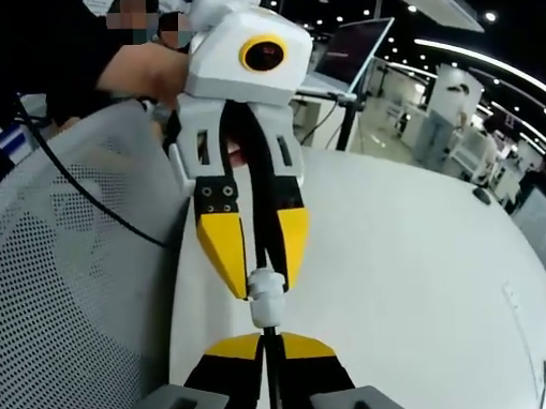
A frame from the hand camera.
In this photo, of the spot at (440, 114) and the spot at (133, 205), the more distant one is the spot at (440, 114).
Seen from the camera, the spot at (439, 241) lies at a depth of thirty-four centimetres.
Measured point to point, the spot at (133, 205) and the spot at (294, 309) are twenty centimetres apart.
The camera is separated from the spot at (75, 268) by twelve centimetres.
